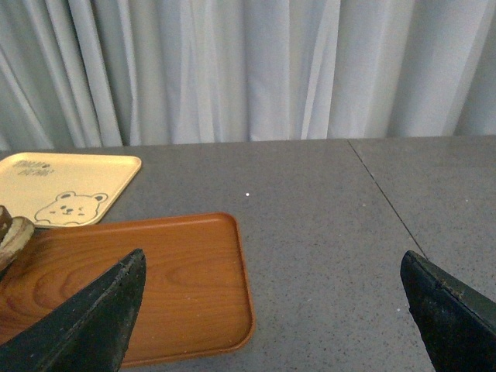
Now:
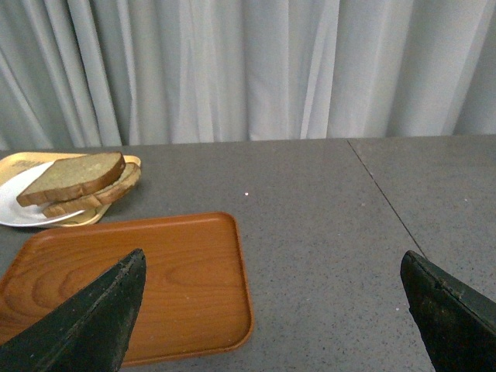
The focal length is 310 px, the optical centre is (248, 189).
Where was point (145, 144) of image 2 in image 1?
[146, 144]
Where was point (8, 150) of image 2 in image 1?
[8, 150]
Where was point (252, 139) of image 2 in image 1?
[252, 139]
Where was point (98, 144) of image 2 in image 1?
[98, 144]
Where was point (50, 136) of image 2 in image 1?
[51, 136]
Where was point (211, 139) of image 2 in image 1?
[212, 140]
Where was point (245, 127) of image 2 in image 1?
[245, 127]
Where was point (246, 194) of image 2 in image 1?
[247, 194]
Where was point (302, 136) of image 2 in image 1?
[303, 137]
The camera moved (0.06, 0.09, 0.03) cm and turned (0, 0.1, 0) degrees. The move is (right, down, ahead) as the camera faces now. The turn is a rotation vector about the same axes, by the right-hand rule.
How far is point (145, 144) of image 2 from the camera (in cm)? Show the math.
Match in image 1: (146, 144)
Lens distortion: small
Without the rotation = (146, 144) rotated by (0, -0.1, 0) degrees = (145, 144)
Parallax in x = 145 - 145 = 0 px, too small to triangulate
Estimated depth ~ 72.9 cm
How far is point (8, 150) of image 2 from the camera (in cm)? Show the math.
Match in image 1: (8, 150)
Lens distortion: small
Without the rotation = (8, 150) rotated by (0, -0.1, 0) degrees = (7, 150)
Parallax in x = 7 - 8 = -1 px, too small to triangulate
Estimated depth ~ 71.6 cm
